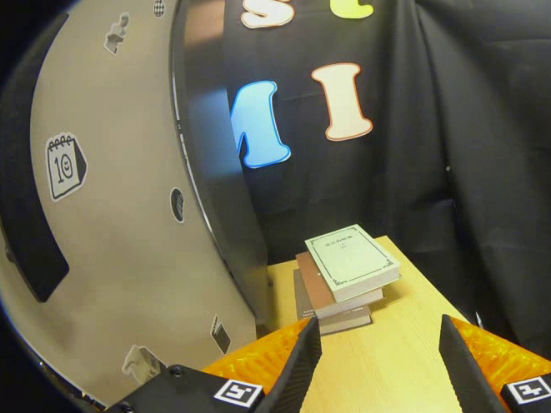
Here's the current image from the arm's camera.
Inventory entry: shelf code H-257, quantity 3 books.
Where along the depth axis is the spot seen at (213, 156), counting from the camera in inches? Just the number.
18.8
please estimate depth for the surface at (222, 67)
Use inches. Just the number.
23.2
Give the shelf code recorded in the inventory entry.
H-257
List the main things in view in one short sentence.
A stack of books on a light wooden surface, a beige panel with stickers, a black cloth with colourful cut-out letters, and orange gripper fingers are in view.
Where along the depth axis is the surface at (207, 360), counting from the camera in inches? Just the number.
10.0
From the camera, how far is the table seen at (376, 397) in inches? Just the number.
13.8
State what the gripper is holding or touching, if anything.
Nothing
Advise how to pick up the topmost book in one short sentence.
Grip it firmly by opposite edges and lift it slowly so the books underneath don't slide.
